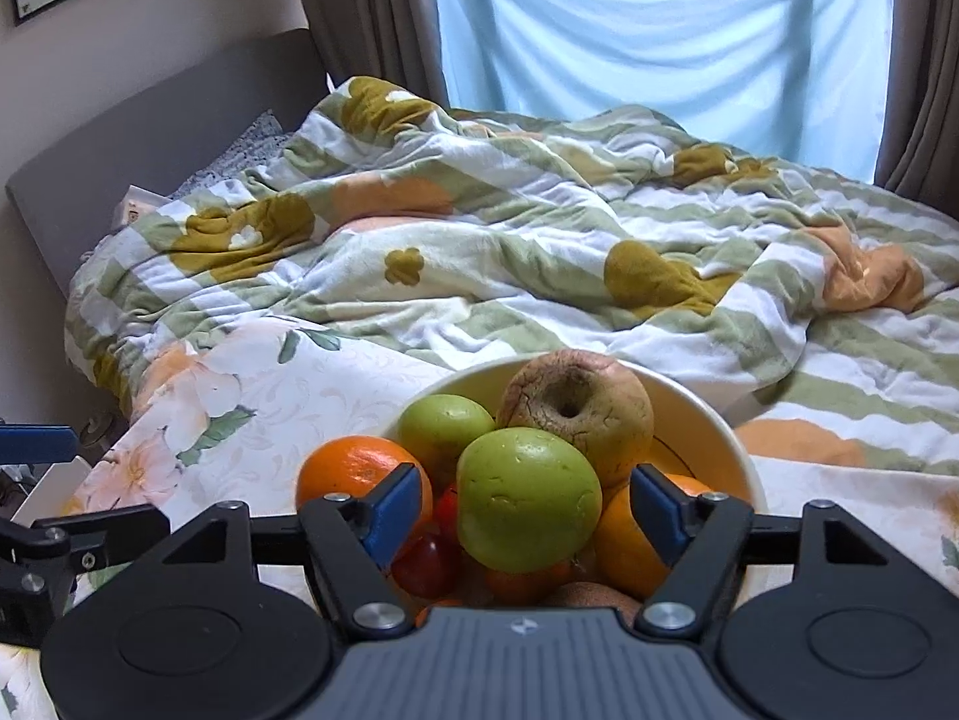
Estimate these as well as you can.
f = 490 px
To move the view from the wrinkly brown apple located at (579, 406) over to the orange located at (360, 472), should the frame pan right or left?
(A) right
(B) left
B
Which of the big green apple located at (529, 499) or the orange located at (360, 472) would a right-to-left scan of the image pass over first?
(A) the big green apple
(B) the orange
A
